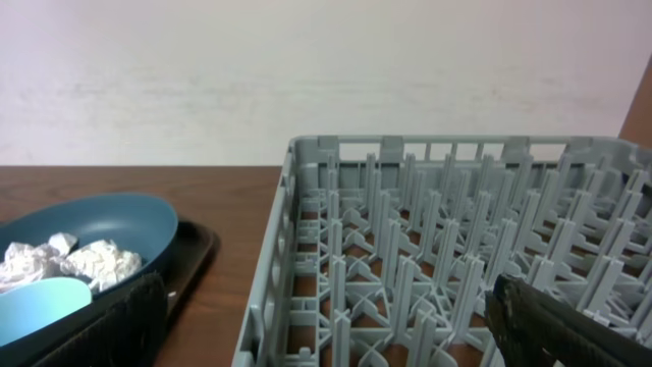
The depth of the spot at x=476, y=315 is 30.2 cm.
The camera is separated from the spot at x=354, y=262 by 34.7 cm.
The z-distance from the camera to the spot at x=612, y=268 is 24.9 cm.
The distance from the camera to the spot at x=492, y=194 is 48.5 cm.
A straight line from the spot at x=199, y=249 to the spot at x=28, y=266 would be 16.0 cm long.
